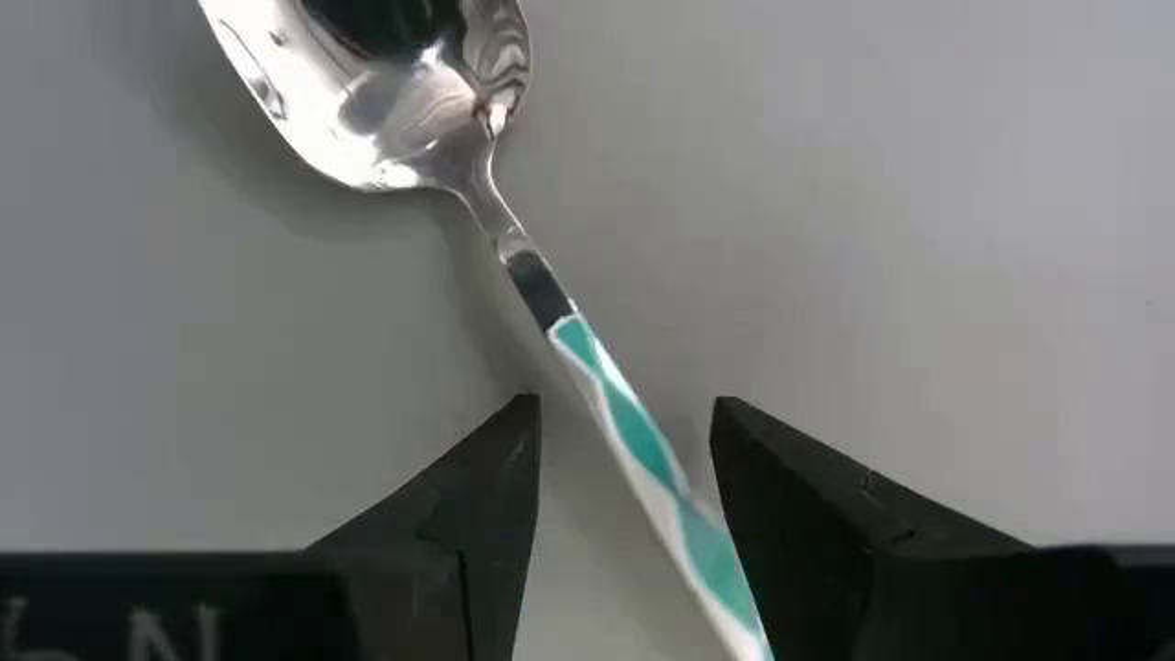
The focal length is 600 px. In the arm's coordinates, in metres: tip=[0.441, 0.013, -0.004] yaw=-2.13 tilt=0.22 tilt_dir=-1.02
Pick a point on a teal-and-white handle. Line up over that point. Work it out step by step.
Teal-and-white handle: at (606, 393)
Going straight down, the gripper lands at: (642, 426)
Gap right in the picture: about -0.008 m
Gap up in the picture: about 0.008 m
Picture right, in the arm's axes = (cos(yaw), sin(yaw)) = (cos(-2.13), sin(-2.13)) = (-0.531, -0.848)
Picture up, in the arm's axes = (-sin(yaw), cos(yaw)) = (0.848, -0.531)
Move = gap right * picture right + gap up * picture up = -0.008 * (-0.531, -0.848) + 0.008 * (0.848, -0.531) = (0.011, 0.003) m
New position = tip + move = (0.441, 0.013) + (0.011, 0.003) = (0.452, 0.016) m
Length of the move = sqrt(0.011^2 + 0.003^2) = 0.011 m
Lined up before moving (within 0.02 m)? 0.011 < 0.02, so yes
